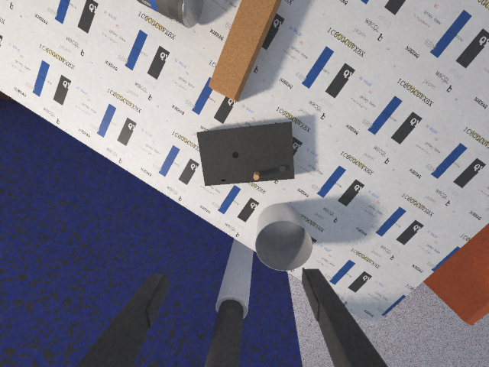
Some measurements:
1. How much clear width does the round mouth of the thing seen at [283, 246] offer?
4.4 inches
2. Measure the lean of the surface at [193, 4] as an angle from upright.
0 degrees
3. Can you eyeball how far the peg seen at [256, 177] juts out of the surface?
1.3 inches
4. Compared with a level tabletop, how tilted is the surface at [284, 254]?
89 degrees
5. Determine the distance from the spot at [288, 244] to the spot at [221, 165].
10.2 inches
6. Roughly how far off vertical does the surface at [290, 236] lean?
89 degrees
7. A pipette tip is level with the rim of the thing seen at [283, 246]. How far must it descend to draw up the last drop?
3.8 inches
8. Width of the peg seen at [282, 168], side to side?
0.5 inches
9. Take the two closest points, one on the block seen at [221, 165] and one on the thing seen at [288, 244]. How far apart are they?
2.6 inches
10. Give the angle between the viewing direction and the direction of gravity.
16 degrees
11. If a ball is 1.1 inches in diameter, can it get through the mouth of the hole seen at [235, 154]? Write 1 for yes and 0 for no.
0
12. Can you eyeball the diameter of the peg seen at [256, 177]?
0.4 inches
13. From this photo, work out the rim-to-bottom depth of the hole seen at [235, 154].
0.5 inches
